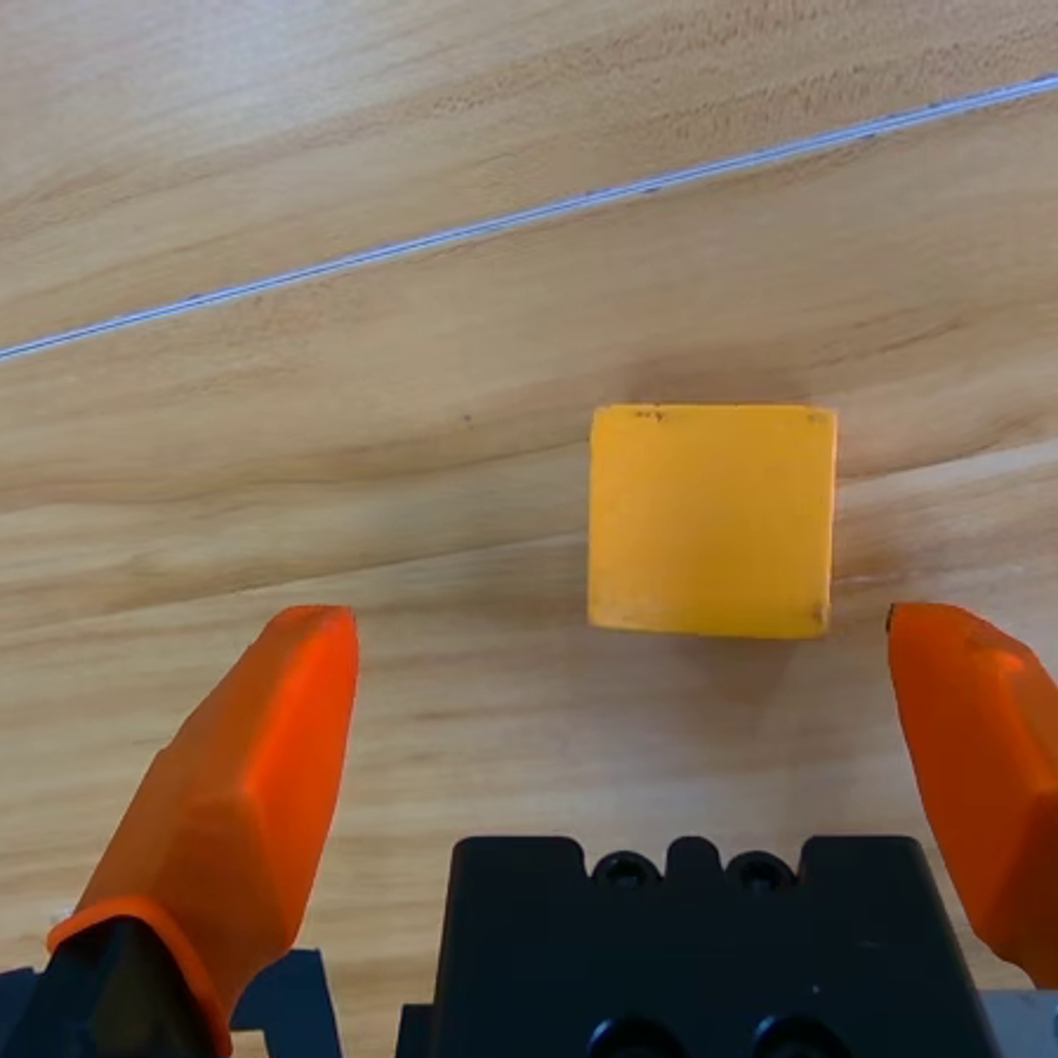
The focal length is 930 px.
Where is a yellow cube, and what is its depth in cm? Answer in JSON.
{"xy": [710, 493], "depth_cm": 15.0}
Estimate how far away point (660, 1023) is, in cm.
6.6
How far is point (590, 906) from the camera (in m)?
0.076
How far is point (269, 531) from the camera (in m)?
0.209
